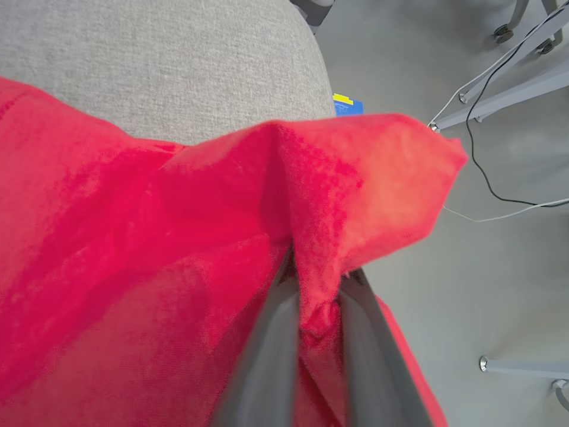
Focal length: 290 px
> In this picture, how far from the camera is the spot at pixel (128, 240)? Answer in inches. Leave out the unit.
5.6
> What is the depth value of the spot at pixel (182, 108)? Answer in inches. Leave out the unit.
7.3
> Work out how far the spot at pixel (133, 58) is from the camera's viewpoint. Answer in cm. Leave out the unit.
17.9
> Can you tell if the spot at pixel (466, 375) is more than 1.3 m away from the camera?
No.
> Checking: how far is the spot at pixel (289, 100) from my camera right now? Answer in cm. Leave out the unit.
23.2
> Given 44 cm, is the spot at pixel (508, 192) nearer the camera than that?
No.
